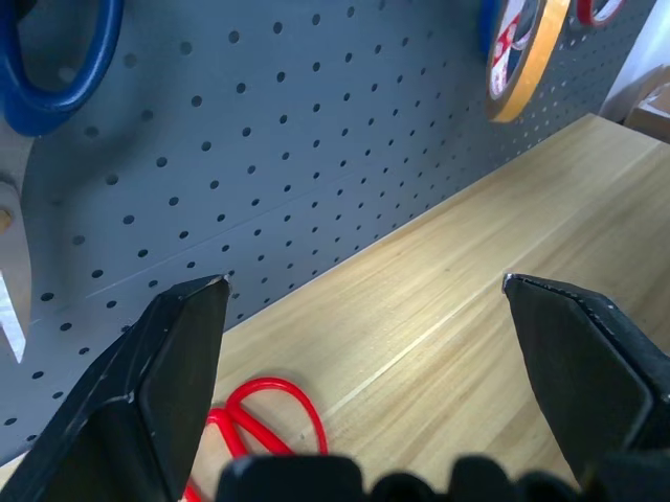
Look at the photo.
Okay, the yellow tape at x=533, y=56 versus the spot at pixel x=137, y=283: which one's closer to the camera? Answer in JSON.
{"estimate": "yellow tape at x=533, y=56"}
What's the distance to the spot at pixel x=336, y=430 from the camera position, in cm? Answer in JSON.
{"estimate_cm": 26.4}
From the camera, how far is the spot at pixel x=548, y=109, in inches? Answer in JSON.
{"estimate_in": 18.5}
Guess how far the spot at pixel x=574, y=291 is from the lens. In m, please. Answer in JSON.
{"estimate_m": 0.083}
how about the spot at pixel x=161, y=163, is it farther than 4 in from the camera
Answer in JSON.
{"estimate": true}
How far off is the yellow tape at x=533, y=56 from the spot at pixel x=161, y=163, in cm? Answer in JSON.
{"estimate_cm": 17.9}
